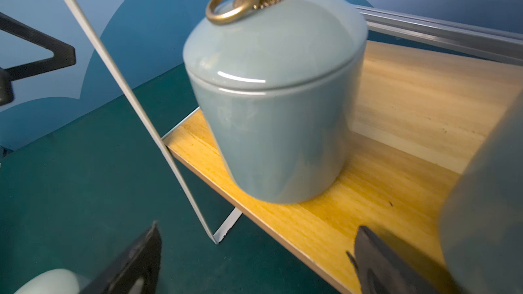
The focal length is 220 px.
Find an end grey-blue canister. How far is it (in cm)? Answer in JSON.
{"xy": [276, 47], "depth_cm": 7.8}
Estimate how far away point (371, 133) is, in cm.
14.5
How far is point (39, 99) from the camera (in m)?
0.485
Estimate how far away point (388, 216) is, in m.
0.109
